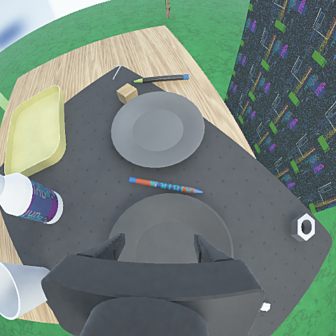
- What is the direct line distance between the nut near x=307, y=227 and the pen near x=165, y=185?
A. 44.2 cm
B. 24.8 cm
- B. 24.8 cm
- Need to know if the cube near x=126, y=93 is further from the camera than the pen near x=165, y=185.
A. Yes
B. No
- A. Yes
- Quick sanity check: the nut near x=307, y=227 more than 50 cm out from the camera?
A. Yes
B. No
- B. No
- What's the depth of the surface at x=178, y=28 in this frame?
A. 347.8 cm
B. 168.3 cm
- B. 168.3 cm
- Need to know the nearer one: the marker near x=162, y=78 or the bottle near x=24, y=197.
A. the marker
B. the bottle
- B. the bottle
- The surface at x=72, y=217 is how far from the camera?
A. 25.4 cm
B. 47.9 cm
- A. 25.4 cm
